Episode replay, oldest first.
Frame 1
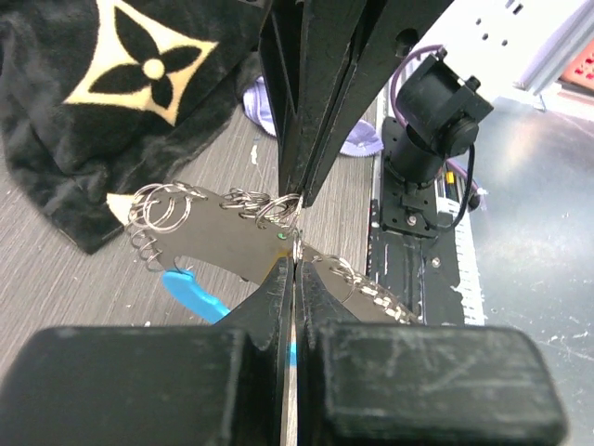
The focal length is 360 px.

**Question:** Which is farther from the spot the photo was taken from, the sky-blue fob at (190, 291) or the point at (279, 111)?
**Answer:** The sky-blue fob at (190, 291).

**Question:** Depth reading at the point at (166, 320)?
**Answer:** Around 0.320 m.

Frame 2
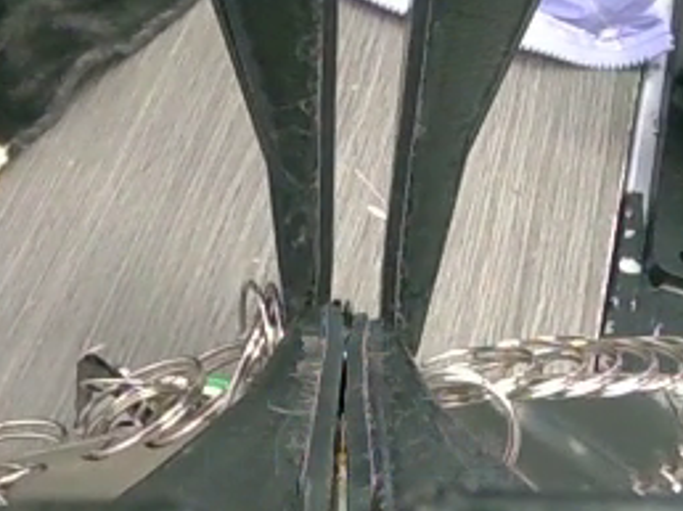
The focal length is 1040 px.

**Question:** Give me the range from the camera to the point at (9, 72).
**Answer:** Around 0.414 m.

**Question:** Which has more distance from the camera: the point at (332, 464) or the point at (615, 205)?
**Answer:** The point at (615, 205).

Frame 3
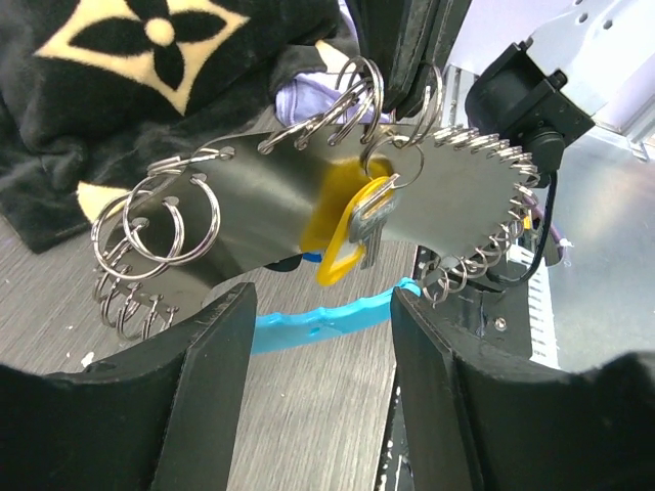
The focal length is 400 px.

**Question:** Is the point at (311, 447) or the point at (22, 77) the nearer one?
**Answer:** The point at (311, 447).

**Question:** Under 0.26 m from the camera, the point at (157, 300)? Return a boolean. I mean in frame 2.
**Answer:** False

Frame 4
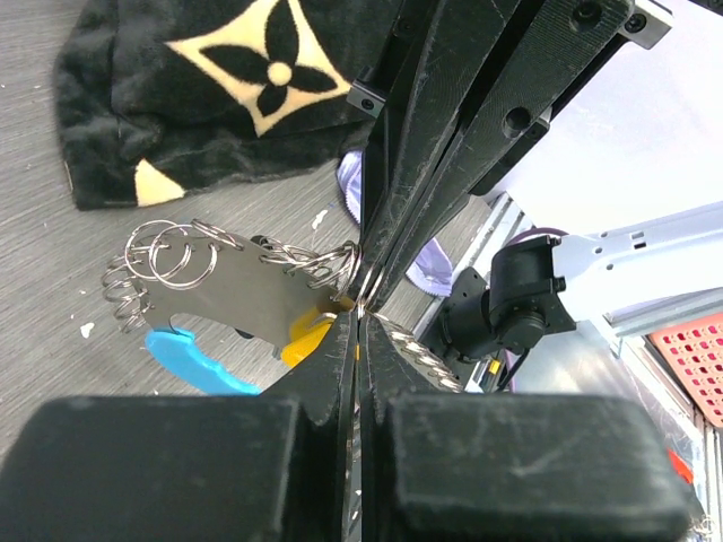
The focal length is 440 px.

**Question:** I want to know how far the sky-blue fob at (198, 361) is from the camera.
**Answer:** Around 0.206 m.

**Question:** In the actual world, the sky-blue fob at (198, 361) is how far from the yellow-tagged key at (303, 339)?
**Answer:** Around 0.064 m.

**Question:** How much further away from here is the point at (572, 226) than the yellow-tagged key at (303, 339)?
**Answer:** Around 0.519 m.

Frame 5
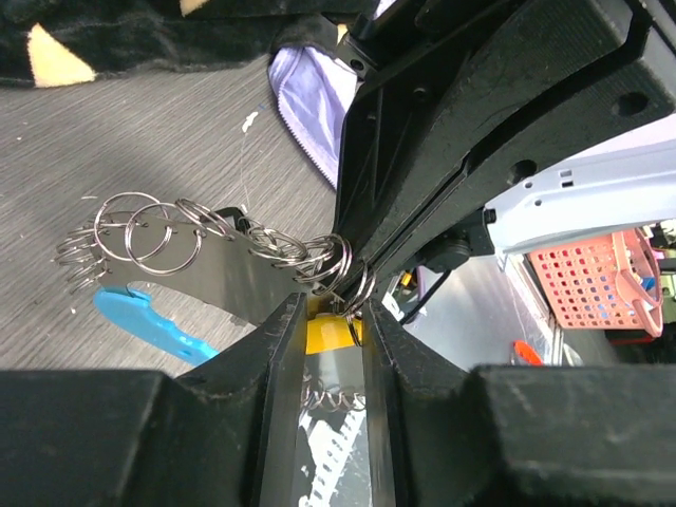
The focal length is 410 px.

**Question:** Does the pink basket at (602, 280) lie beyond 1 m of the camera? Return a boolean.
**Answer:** False

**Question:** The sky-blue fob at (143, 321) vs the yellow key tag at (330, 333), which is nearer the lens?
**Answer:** The yellow key tag.

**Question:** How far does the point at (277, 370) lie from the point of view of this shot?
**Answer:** Around 0.080 m.

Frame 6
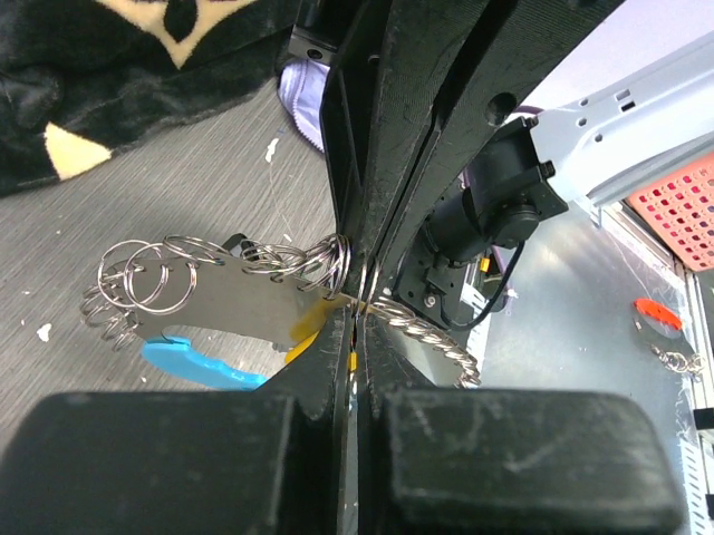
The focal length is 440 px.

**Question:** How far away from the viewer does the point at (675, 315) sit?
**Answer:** Around 0.684 m.

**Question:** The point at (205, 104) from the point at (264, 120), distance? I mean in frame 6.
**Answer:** Around 0.058 m.

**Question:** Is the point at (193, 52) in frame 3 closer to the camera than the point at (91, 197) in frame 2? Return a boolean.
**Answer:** True

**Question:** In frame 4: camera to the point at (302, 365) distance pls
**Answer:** Around 0.098 m.

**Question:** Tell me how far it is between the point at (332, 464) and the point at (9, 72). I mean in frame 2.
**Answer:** Around 0.358 m.

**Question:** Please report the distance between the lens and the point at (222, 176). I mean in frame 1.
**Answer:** Around 0.422 m.

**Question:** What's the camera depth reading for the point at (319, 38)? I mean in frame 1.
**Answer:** Around 0.117 m.

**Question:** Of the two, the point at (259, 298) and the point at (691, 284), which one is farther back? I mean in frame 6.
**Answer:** The point at (691, 284).

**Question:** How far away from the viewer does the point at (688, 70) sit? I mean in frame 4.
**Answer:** Around 0.514 m.

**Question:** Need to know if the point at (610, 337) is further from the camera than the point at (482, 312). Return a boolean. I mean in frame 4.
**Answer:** True

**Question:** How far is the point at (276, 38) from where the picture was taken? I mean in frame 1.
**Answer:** Around 0.159 m.

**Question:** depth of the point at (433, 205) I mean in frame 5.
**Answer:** Around 0.140 m.

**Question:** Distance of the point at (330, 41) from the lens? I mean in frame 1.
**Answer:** Around 0.118 m.

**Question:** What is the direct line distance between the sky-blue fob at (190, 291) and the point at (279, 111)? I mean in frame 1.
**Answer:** Around 0.118 m.

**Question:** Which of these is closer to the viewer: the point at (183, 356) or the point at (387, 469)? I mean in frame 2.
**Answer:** The point at (387, 469).

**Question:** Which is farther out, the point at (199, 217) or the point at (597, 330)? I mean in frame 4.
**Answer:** The point at (597, 330).

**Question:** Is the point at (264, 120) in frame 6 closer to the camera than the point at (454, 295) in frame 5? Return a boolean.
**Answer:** True

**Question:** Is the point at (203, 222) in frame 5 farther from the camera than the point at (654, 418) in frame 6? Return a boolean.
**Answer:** False

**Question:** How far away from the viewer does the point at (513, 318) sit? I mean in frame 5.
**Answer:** Around 0.731 m.

